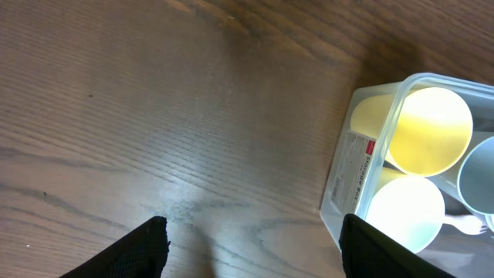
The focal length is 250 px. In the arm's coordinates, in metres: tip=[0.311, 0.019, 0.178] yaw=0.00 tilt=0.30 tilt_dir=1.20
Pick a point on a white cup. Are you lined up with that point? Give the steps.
White cup: at (405, 213)
Going straight down, the gripper lands at: (229, 140)
Error right in the picture ≈ 0.153 m
Error up in the picture ≈ -0.052 m
Picture right, in the arm's axes = (cos(yaw), sin(yaw)) = (cos(0.00), sin(0.00)) = (1.000, 0.000)
Picture up, in the arm's axes = (-sin(yaw), cos(yaw)) = (0.000, 1.000)
Move = error right × picture right + error up × picture up = 0.153 × (1.000, 0.000) + (-0.052) × (0.000, 1.000) = (0.153, -0.052) m
Goal = tip + move = (0.311, 0.019) + (0.153, -0.052) = (0.464, -0.033) m
Length of the move = √(0.153² + (-0.052)²) = 0.162 m
Lined up (within 0.02 m)? 0.162 ≥ 0.02, so no
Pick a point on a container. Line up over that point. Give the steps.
Container: at (363, 150)
Going straight down, the gripper lands at: (229, 140)
Error right in the picture ≈ 0.119 m
Error up in the picture ≈ 0.002 m
Picture right, in the arm's axes = (cos(yaw), sin(yaw)) = (cos(0.00), sin(0.00)) = (1.000, 0.000)
Picture up, in the arm's axes = (-sin(yaw), cos(yaw)) = (0.000, 1.000)
Move = error right × picture right + error up × picture up = 0.119 × (1.000, 0.000) + 0.002 × (0.000, 1.000) = (0.119, 0.002) m
Goal = tip + move = (0.311, 0.019) + (0.119, 0.002) = (0.430, 0.021) m
Length of the move = √(0.119² + 0.002²) = 0.119 m
Lined up before moving (within 0.02 m)? 0.119 ≥ 0.02, so no
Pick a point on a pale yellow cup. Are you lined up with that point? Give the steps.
Pale yellow cup: at (434, 127)
Going straight down, the gripper lands at: (229, 140)
Error right in the picture ≈ 0.187 m
Error up in the picture ≈ 0.023 m
Picture right, in the arm's axes = (cos(yaw), sin(yaw)) = (cos(0.00), sin(0.00)) = (1.000, 0.000)
Picture up, in the arm's axes = (-sin(yaw), cos(yaw)) = (0.000, 1.000)
Move = error right × picture right + error up × picture up = 0.187 × (1.000, 0.000) + 0.023 × (0.000, 1.000) = (0.187, 0.023) m
Goal = tip + move = (0.311, 0.019) + (0.187, 0.023) = (0.498, 0.042) m
Length of the move = √(0.187² + 0.023²) = 0.188 m
Lined up (within 0.02 m)? 0.188 ≥ 0.02, so no
